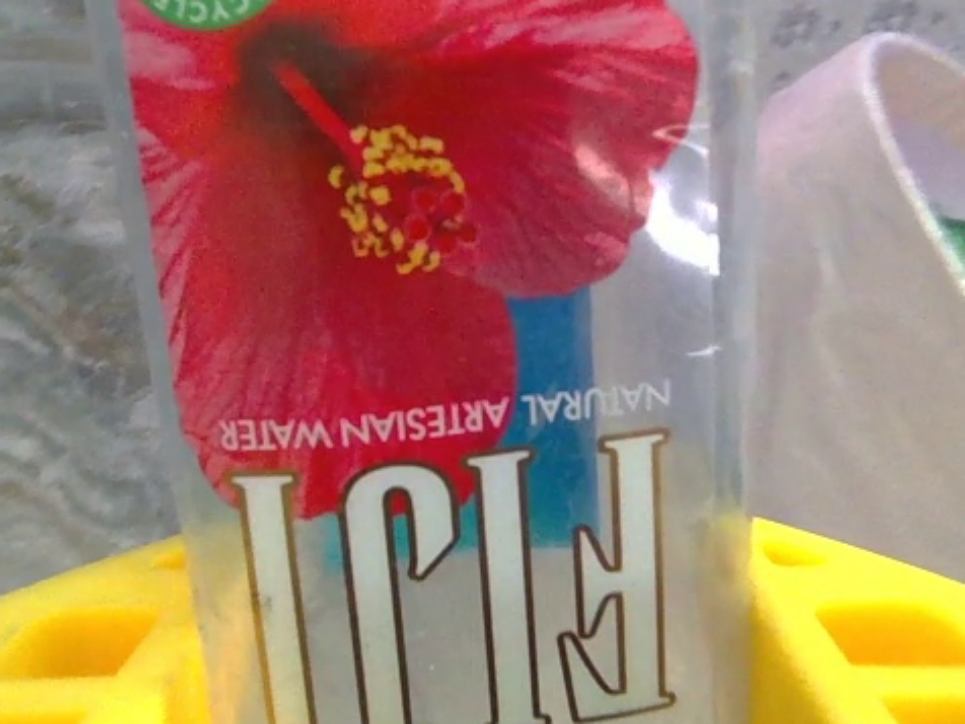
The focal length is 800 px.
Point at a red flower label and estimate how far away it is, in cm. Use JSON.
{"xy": [410, 102], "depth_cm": 5.4}
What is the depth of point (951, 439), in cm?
17.6
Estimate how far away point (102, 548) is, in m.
0.327
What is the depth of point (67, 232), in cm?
39.9
